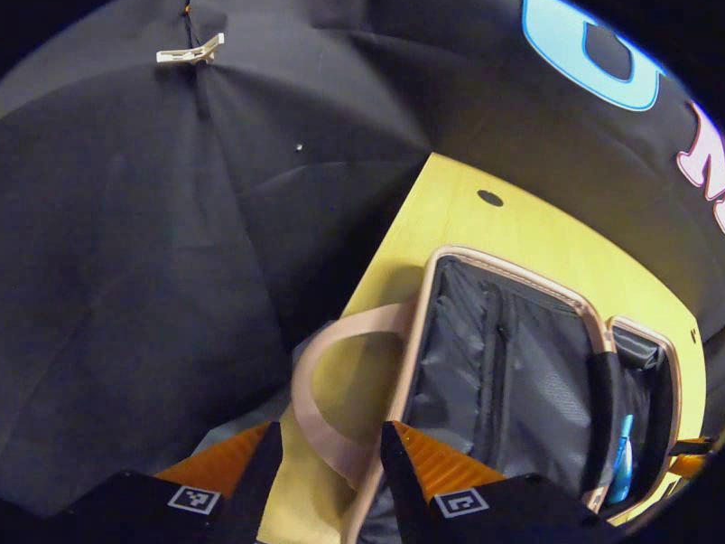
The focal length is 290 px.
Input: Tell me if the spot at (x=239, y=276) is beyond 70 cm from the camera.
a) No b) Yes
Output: a)
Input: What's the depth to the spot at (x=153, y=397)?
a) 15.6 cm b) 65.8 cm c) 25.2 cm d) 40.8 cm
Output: d)
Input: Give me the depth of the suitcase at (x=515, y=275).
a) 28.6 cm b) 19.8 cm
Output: a)
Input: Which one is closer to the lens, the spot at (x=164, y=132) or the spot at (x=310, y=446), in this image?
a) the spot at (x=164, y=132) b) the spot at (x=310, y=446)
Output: b)
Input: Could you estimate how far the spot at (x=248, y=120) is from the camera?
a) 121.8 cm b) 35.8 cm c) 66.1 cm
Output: b)
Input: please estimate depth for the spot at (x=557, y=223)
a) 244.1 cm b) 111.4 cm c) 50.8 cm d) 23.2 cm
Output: c)
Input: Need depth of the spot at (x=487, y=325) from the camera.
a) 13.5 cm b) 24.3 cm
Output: b)
